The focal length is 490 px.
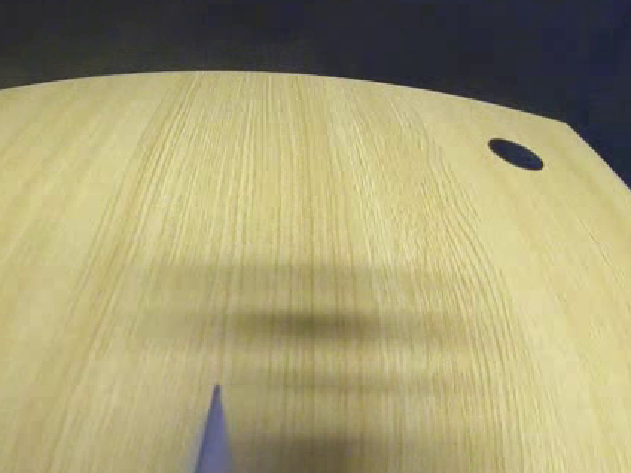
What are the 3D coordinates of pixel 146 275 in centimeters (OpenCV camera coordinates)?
(-8.8, 2.2, 24.3)

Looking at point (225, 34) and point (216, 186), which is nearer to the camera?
point (216, 186)

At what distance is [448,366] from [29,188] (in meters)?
0.301

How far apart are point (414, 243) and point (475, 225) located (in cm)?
5.8

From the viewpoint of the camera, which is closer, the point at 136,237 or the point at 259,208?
the point at 136,237

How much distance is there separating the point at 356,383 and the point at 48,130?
0.352 metres

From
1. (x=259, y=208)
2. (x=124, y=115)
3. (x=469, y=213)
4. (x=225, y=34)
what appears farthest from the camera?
(x=225, y=34)

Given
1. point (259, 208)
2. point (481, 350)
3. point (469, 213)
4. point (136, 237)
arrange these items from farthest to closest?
point (469, 213) > point (259, 208) > point (136, 237) > point (481, 350)

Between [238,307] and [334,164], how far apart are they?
0.535 ft

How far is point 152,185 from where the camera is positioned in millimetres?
310

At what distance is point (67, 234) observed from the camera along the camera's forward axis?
0.265 m

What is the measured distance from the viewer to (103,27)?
1.362 ft

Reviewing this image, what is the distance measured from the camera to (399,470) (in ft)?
0.575

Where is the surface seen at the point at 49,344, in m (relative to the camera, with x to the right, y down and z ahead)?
(-0.127, 0.055, 0.200)

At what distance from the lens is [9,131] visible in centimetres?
37.5

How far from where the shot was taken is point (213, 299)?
235 mm

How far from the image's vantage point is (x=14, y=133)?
1.219ft

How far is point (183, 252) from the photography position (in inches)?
10.24

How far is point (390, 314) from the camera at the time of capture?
243 mm

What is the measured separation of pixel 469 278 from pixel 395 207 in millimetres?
74

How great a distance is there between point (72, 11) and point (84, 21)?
1.9 centimetres

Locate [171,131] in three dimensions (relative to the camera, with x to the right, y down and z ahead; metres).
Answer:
(-0.108, -0.100, 0.372)

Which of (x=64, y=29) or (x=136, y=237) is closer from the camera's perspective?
(x=136, y=237)
